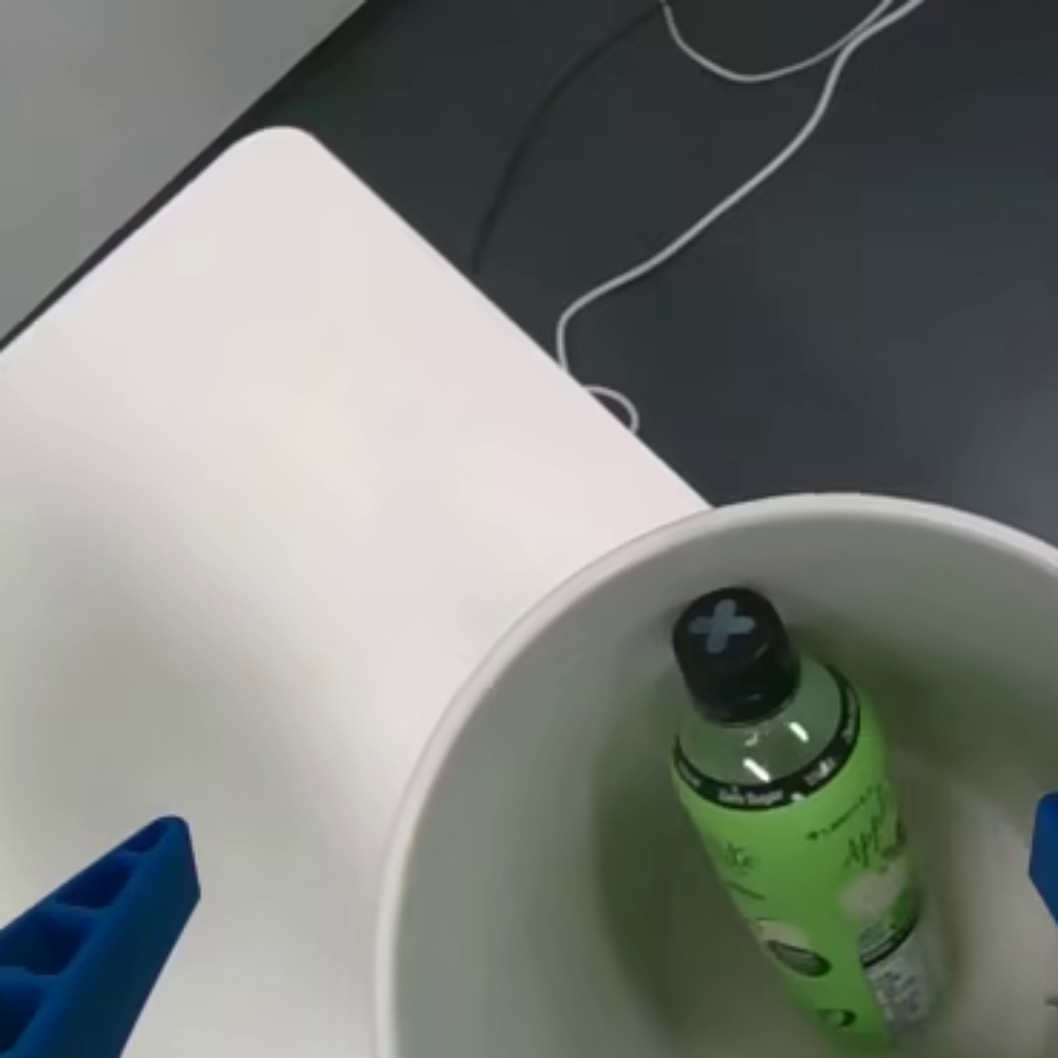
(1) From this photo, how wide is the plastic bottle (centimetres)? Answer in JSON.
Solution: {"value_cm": 5.9}
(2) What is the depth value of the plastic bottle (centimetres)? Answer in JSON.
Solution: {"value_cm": 30.6}
